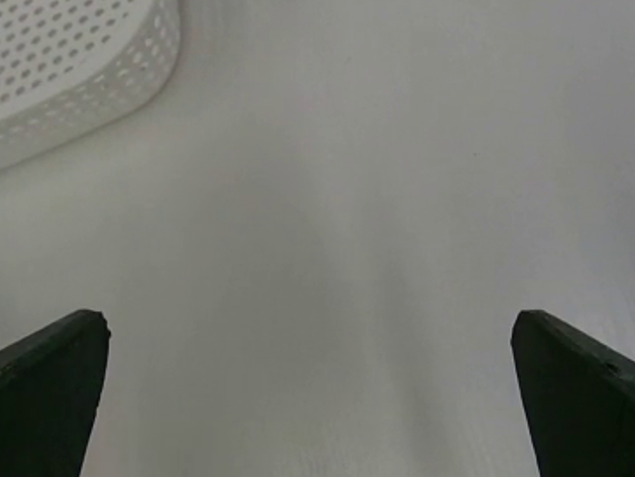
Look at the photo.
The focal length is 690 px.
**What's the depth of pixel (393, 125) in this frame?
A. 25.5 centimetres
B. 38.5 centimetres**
B

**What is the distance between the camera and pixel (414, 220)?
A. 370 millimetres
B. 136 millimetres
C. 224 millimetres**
A

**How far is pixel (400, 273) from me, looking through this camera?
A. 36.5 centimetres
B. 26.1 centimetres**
A

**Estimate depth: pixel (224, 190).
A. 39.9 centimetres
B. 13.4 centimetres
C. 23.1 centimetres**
A

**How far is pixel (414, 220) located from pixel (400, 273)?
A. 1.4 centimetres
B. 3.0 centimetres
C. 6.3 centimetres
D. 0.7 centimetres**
B

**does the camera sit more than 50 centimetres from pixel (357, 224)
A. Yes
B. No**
B

